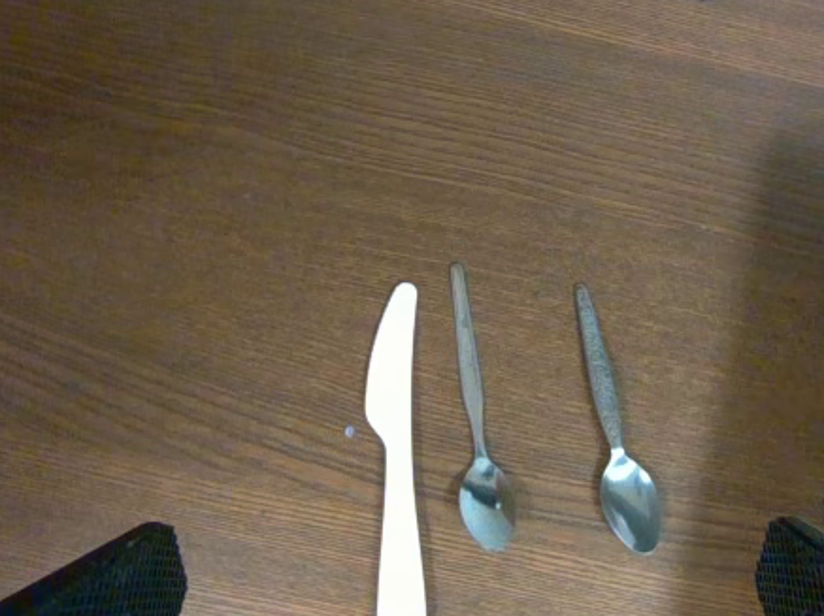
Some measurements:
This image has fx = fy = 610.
By how much should the gripper move forward to bring its tips level with the white knife? The axial distance from the jaws to the white knife is 19.1 centimeters.
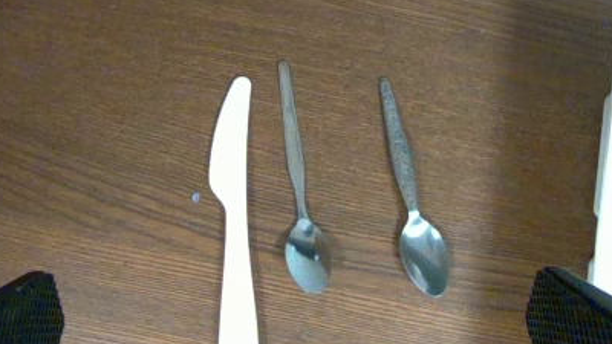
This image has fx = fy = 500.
By how much should the gripper move forward to bring its tips level with the steel spoon at 424,251? The axial distance from the jaws to the steel spoon at 424,251 is 16.3 centimeters.
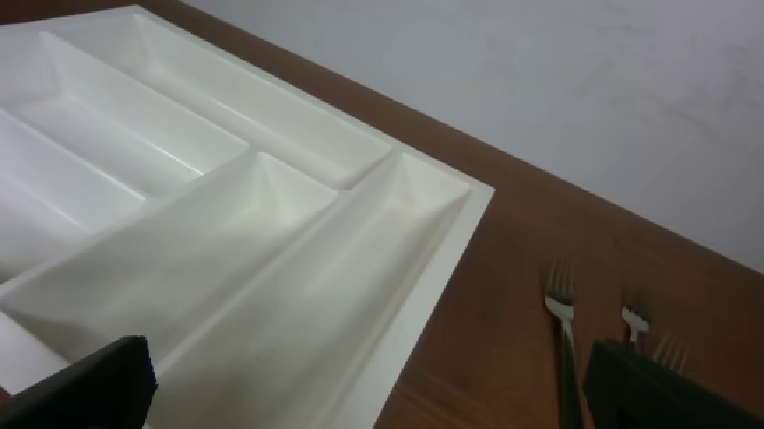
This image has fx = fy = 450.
By how much should the gripper move forward to bring its tips level with the metal fork at 671,354? The axial distance from the jaws to the metal fork at 671,354 is 21.8 centimeters.
